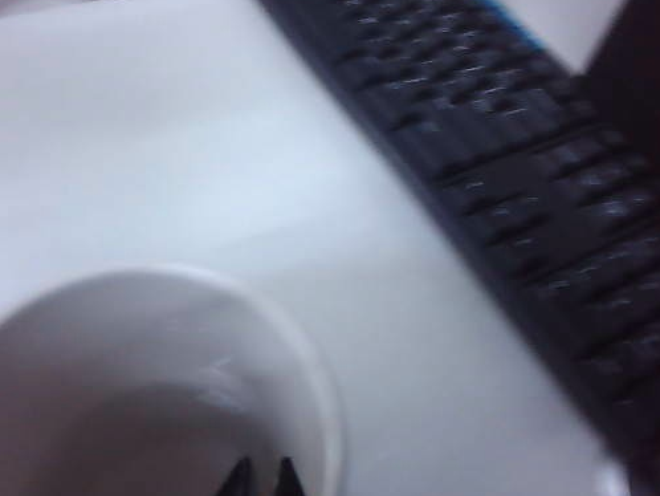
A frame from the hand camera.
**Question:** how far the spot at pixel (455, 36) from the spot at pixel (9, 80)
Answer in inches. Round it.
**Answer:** 10 in

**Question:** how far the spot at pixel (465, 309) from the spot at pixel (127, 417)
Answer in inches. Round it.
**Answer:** 7 in

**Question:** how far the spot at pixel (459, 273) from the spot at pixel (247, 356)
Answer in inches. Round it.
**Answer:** 7 in

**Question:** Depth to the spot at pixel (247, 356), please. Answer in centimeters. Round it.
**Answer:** 15 cm

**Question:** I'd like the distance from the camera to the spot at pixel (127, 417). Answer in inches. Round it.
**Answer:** 7 in

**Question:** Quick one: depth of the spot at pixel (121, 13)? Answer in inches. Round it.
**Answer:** 15 in

